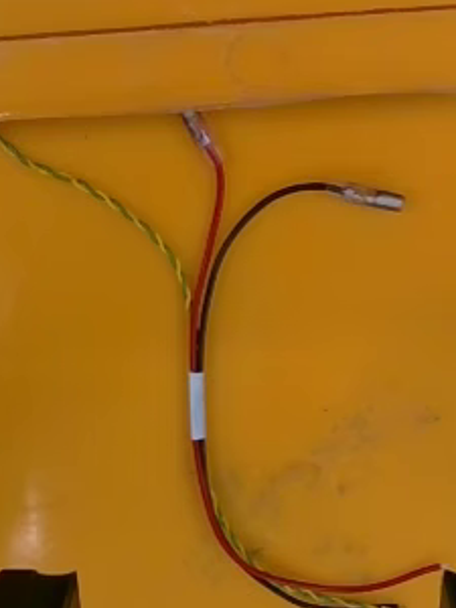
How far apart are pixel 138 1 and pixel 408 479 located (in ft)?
0.588

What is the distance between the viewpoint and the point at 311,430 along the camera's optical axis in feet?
0.836

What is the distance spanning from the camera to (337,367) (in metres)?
0.246

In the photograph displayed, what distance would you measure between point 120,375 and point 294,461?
0.201 ft

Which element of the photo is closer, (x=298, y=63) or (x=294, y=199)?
(x=298, y=63)

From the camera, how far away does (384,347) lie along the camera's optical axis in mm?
243

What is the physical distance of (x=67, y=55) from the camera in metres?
0.147

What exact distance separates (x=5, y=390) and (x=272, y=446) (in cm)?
8.4

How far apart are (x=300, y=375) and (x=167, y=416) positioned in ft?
0.142

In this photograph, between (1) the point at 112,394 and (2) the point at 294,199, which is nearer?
(2) the point at 294,199

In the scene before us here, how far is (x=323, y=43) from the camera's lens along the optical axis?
144 millimetres

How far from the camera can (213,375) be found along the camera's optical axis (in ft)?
0.812

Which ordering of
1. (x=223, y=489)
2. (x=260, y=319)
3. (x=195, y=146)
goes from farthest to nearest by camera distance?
(x=223, y=489), (x=260, y=319), (x=195, y=146)

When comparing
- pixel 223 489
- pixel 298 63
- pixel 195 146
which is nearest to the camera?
pixel 298 63

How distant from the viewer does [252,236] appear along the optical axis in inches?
9.00

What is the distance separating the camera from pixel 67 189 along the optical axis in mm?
224

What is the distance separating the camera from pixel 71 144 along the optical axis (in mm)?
219

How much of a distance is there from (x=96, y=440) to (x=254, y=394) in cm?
5.2

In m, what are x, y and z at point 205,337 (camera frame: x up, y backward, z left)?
(-0.009, -0.242, 0.006)

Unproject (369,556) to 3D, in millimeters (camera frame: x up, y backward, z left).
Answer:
(-83, -274, -47)

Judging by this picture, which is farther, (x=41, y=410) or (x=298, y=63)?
(x=41, y=410)

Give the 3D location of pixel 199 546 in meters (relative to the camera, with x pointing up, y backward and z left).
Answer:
(-0.078, -0.273, 0.009)
